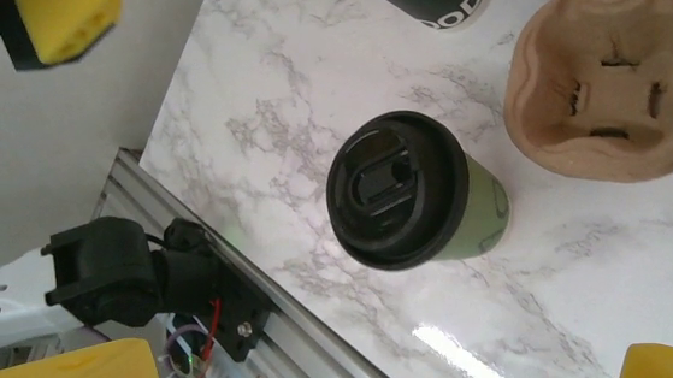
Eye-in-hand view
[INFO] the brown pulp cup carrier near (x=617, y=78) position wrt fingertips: 0.14 meters to the right / 0.01 meters up / 0.22 meters forward.
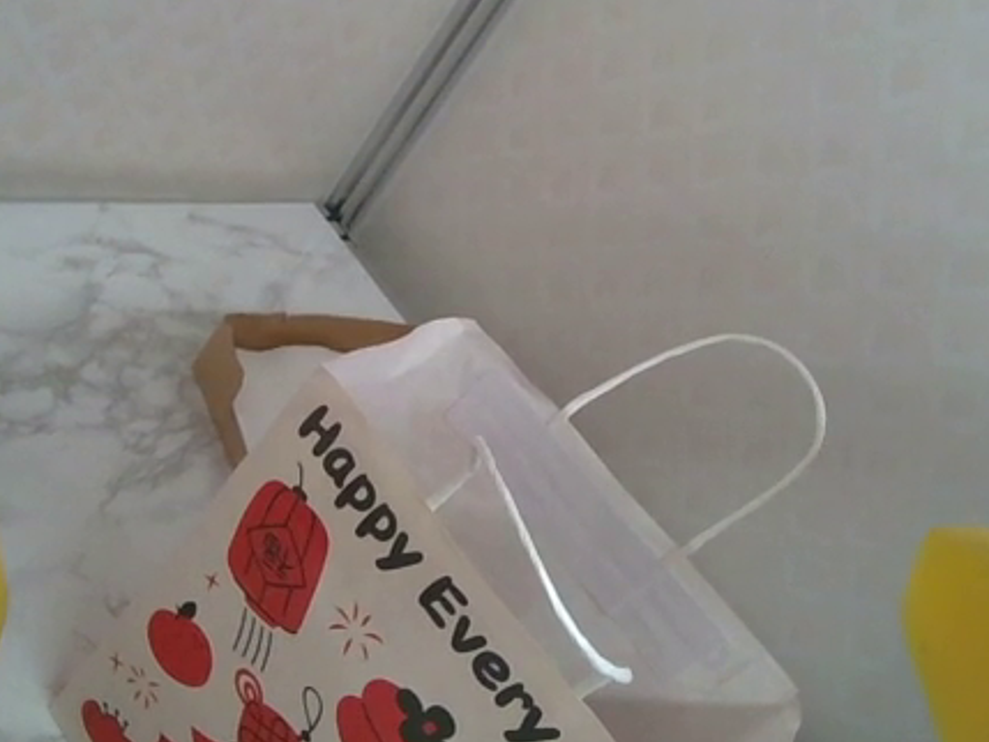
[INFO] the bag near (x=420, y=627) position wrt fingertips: 0.01 meters to the left / 0.18 meters down / 0.14 meters forward.
